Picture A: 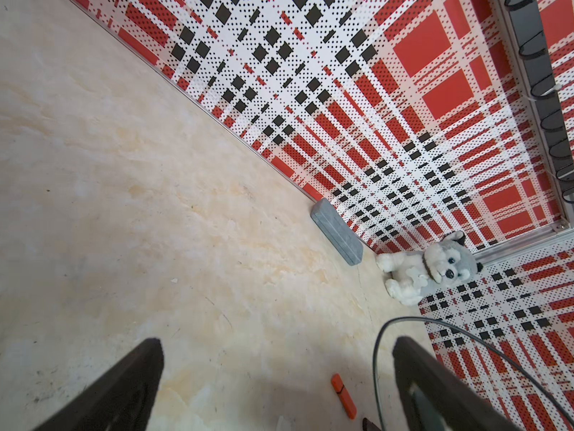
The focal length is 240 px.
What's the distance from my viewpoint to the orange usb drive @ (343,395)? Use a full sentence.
The orange usb drive @ (343,395) has a depth from the camera of 14.7 in.
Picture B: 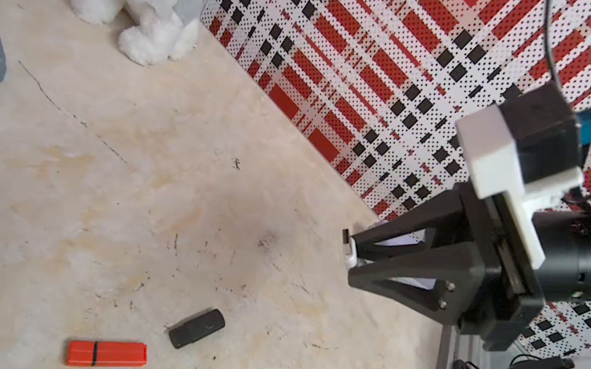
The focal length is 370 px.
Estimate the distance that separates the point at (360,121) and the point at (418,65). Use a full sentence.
The vector from the point at (360,121) to the point at (418,65) has a length of 5.2 in.
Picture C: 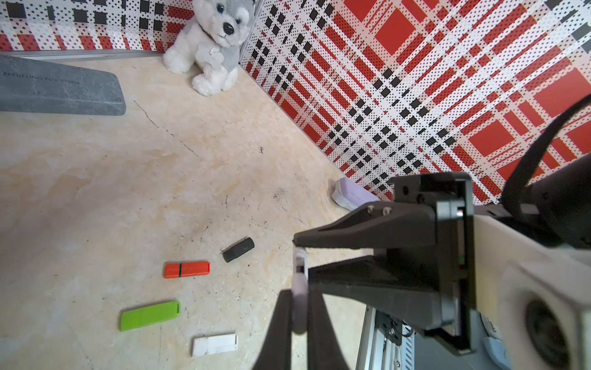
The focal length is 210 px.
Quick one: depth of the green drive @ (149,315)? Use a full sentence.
The green drive @ (149,315) lies at roughly 9.8 in from the camera.
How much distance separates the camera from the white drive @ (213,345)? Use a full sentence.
The camera is separated from the white drive @ (213,345) by 10.6 in.
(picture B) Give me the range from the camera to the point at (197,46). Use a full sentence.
Measured from the camera, the point at (197,46) is 25.7 in away.
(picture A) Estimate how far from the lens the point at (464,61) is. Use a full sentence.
Measured from the camera, the point at (464,61) is 17.6 in away.
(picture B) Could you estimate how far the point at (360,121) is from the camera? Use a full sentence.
The z-distance from the camera to the point at (360,121) is 29.0 in.
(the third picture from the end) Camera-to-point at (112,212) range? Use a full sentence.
From where the picture was taken, the point at (112,212) is about 10.0 in away.
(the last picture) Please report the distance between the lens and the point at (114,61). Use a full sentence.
From where the picture was taken, the point at (114,61) is about 15.8 in away.
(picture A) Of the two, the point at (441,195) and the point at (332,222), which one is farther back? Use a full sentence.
Of the point at (441,195) and the point at (332,222), the one sitting further away is the point at (441,195).
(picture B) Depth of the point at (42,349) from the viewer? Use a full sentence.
By my estimate, the point at (42,349) is 10.1 in from the camera.
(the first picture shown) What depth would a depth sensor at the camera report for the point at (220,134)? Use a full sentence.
The estimated depth of the point at (220,134) from the camera is 18.3 in.
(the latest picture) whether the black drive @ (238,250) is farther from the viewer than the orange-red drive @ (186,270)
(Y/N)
Y
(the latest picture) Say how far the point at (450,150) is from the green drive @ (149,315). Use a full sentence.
In the real scene, the point at (450,150) and the green drive @ (149,315) are separated by 29.4 in, point to point.
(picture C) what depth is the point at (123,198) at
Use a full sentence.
The photo places the point at (123,198) at a depth of 11.7 in.
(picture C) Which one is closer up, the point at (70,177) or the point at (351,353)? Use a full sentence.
Between the point at (70,177) and the point at (351,353), the one more in the foreground is the point at (70,177).
